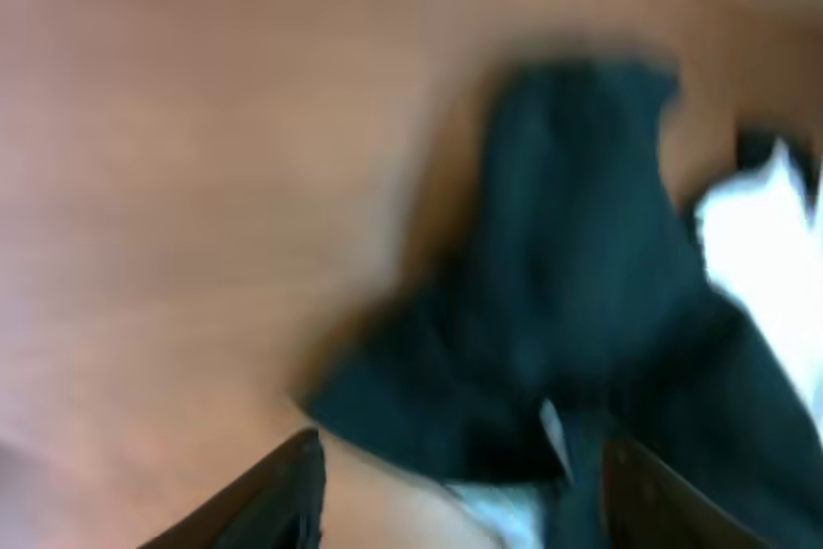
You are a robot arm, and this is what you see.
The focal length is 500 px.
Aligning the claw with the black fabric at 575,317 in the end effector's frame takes 7.8 cm to the right and 11.0 cm down.
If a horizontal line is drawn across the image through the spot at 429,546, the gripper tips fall above it.
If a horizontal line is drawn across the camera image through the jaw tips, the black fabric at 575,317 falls above it.
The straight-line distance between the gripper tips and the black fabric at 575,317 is 26.9 cm.
